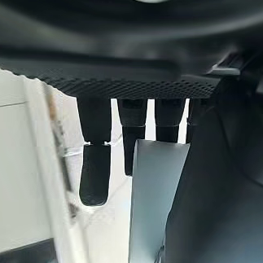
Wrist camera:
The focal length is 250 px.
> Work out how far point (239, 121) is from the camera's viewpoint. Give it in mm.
60 millimeters.
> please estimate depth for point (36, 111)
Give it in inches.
28.8 inches.
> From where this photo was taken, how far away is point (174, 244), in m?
0.083 meters.
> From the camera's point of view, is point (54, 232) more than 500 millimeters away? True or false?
True.
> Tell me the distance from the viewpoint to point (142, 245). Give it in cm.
13.0 centimeters.
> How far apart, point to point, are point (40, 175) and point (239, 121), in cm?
73.7 centimeters.
